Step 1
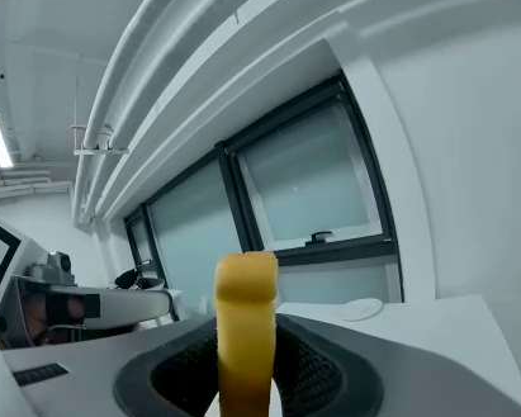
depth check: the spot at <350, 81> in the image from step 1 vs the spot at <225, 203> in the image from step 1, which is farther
The more distant is the spot at <225, 203> in the image from step 1.
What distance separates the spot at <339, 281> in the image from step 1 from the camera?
Somewhere near 1024 millimetres.
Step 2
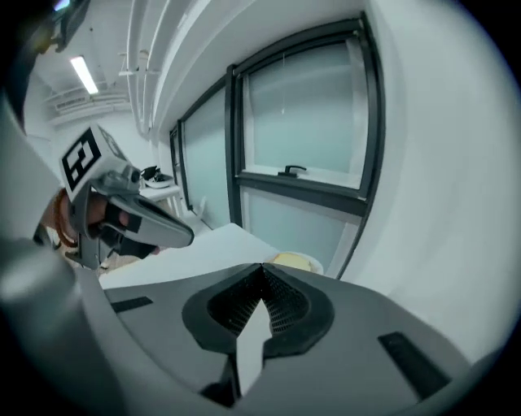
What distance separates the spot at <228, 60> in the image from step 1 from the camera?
It's about 856 millimetres away.
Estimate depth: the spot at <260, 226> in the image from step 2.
It's roughly 987 millimetres from the lens.
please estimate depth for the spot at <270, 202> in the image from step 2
Depth: 844 millimetres.
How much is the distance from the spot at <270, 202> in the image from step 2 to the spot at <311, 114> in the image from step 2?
It's about 573 millimetres.
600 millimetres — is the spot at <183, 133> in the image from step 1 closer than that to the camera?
No
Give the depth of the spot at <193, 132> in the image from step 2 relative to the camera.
It's roughly 1428 millimetres from the lens.
